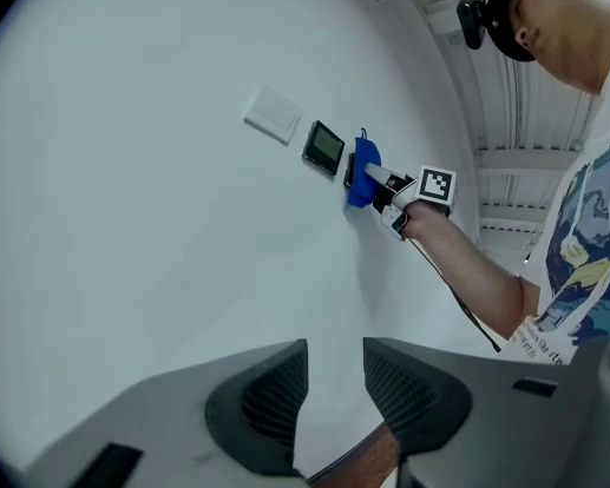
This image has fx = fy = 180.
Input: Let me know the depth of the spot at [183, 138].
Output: 21.9 centimetres
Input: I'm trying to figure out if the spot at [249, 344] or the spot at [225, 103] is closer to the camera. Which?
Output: the spot at [225, 103]
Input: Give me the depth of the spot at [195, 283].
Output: 24.6 centimetres
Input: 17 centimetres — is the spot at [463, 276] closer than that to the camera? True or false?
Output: false
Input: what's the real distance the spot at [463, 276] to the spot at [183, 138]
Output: 49.2 centimetres
